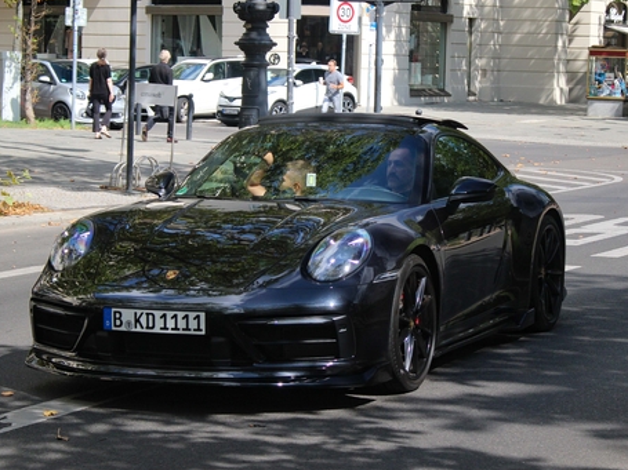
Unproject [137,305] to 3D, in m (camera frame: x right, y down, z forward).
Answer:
(-0.82, 0.32, 6.29)

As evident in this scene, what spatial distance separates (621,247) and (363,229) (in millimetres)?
7080

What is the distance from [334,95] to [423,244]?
2629 cm

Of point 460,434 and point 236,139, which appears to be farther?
point 236,139

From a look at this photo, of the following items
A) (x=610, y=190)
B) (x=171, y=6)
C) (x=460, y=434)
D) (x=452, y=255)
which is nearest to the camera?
(x=460, y=434)

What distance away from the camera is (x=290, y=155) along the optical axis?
7.75 metres

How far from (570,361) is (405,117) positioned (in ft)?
5.72

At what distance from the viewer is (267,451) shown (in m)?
5.79

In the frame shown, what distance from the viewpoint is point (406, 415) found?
21.4 feet

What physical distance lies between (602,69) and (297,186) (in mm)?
35389

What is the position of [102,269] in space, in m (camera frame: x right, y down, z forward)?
(-1.03, 0.17, 6.63)

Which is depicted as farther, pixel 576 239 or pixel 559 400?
pixel 576 239

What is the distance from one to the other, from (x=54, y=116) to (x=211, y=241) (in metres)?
27.6

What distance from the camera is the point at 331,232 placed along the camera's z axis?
263 inches

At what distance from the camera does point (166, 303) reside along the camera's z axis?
6247mm

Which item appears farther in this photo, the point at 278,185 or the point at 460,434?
the point at 278,185

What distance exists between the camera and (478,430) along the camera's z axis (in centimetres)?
627

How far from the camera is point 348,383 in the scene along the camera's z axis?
643 cm

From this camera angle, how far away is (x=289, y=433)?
241 inches

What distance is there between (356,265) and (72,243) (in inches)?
59.6

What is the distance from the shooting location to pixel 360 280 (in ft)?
21.3

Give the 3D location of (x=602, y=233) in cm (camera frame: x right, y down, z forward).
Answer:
(305, -1, 1448)

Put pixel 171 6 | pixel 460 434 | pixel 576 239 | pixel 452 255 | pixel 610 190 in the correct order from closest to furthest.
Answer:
pixel 460 434, pixel 452 255, pixel 576 239, pixel 610 190, pixel 171 6
